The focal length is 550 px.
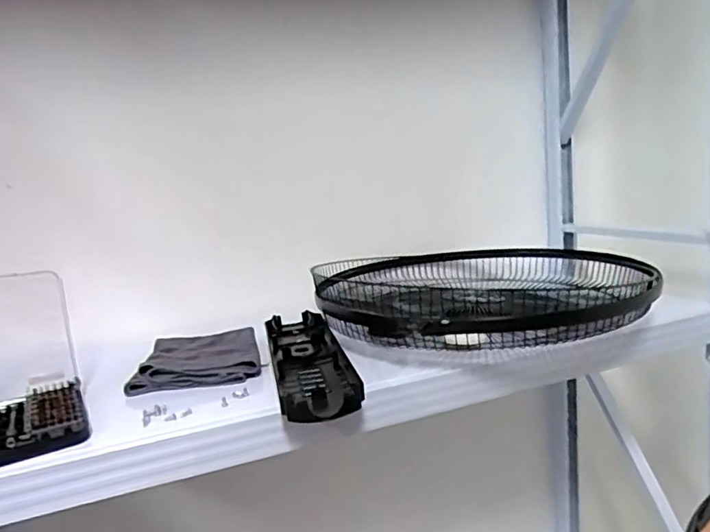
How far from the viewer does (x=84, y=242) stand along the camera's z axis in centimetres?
96.6

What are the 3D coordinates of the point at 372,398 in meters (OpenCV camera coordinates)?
(0.020, 0.155, 0.637)

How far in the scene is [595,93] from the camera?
1104 mm

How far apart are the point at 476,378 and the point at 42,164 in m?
0.72

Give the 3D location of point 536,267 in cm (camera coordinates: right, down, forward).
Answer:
(35.0, 0.2, 105.3)

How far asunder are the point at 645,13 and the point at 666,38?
66mm

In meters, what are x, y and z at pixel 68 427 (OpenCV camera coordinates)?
(-0.293, 0.165, 0.556)

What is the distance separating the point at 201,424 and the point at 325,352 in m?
0.21

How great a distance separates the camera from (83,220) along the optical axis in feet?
3.09

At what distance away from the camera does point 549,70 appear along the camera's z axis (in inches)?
48.36

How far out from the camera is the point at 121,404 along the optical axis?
67.5cm

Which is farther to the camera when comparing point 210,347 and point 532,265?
point 532,265

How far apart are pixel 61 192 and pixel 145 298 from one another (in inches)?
11.40

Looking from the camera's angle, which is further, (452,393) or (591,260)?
(591,260)

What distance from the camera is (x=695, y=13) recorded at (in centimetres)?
98.2

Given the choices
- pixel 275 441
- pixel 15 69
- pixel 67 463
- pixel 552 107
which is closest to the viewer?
pixel 67 463

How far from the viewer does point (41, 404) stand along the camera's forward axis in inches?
24.27

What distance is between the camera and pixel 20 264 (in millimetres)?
960

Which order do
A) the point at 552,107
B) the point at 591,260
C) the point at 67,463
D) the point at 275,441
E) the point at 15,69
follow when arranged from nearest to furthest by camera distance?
the point at 67,463 → the point at 275,441 → the point at 15,69 → the point at 591,260 → the point at 552,107

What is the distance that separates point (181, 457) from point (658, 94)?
1.08 m

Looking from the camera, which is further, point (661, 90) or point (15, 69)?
point (661, 90)

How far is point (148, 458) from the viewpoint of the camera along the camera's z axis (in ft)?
1.82

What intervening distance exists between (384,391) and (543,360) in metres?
0.23
